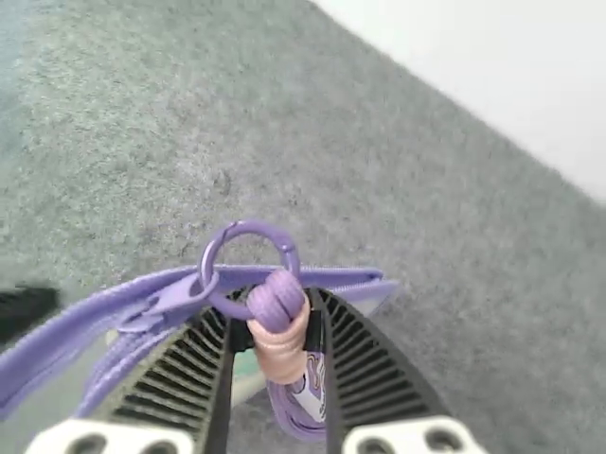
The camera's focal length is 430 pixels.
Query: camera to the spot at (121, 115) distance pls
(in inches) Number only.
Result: 16.4
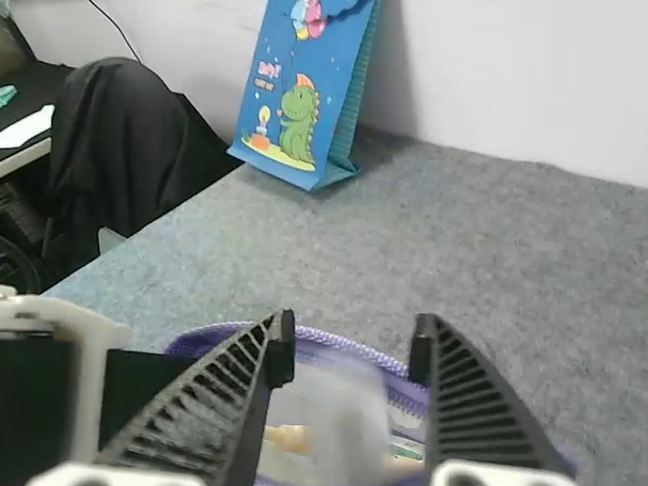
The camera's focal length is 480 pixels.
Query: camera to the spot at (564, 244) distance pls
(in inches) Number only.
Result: 16.5
